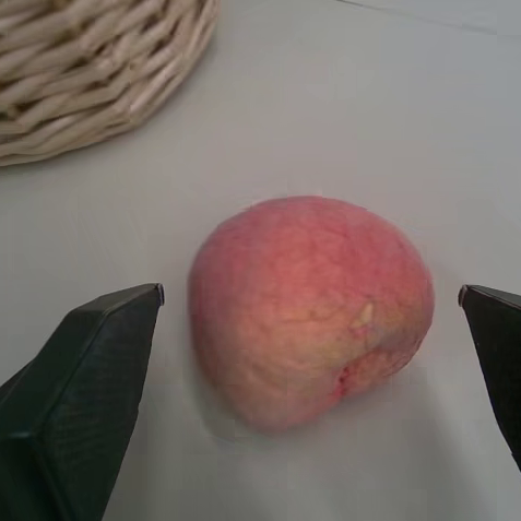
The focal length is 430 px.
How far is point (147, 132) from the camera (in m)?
0.196
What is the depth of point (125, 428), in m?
0.077
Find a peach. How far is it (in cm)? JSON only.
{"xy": [310, 292], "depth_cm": 9.0}
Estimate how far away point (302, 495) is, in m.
0.115
